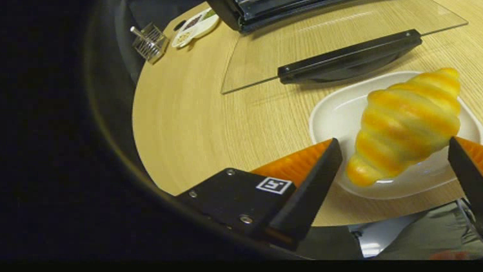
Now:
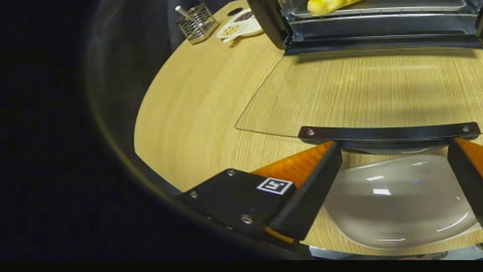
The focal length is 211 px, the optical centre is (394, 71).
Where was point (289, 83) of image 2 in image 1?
[252, 53]
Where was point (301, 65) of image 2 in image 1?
[258, 39]
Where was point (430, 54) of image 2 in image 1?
[364, 3]
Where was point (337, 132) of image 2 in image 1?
[306, 63]
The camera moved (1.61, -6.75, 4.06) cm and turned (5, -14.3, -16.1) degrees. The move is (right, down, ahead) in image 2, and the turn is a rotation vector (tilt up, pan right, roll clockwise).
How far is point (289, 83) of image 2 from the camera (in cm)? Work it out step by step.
Same point in image 1: (252, 53)
Lens distortion: too large to triangulate
Depth: about 25.5 cm
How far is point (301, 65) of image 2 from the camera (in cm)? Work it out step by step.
Same point in image 1: (258, 39)
Lens distortion: too large to triangulate
Depth: about 28.2 cm
